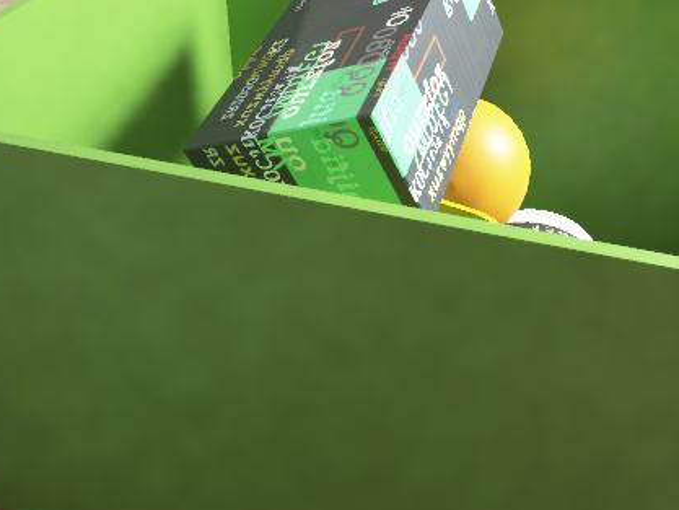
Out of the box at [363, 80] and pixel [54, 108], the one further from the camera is pixel [54, 108].
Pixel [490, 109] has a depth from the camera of 41.7 cm.
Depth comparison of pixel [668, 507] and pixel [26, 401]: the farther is pixel [26, 401].
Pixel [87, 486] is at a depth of 36.5 cm.
